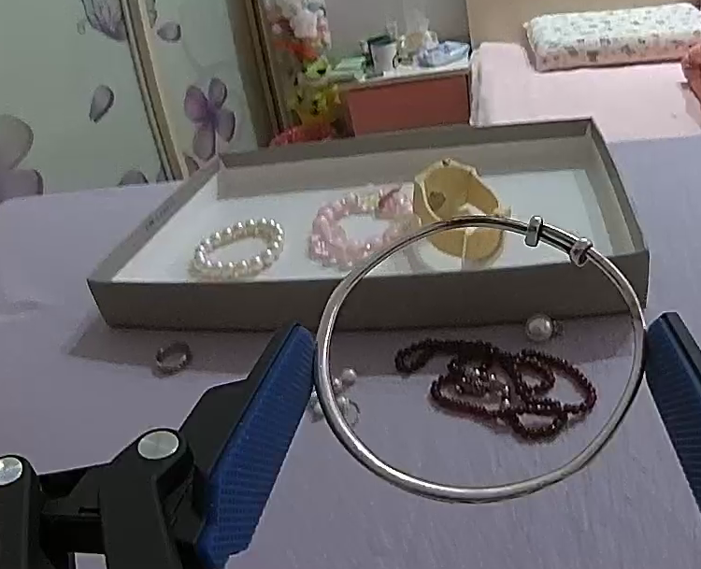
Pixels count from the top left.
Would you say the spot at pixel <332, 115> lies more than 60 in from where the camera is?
yep

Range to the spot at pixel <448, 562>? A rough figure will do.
0.18 m

